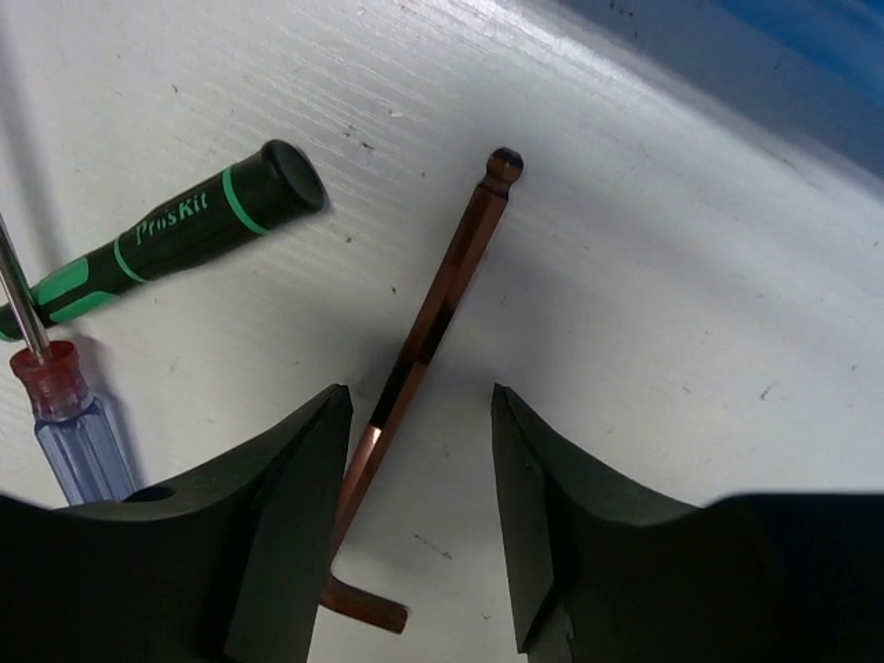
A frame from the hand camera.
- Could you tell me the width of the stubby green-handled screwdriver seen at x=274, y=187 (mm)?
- 15 millimetres
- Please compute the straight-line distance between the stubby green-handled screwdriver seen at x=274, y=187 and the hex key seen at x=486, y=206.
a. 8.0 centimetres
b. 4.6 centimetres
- b
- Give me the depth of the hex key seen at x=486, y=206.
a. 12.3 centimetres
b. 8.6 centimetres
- a
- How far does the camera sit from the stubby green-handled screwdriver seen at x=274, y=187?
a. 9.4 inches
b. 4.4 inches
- b
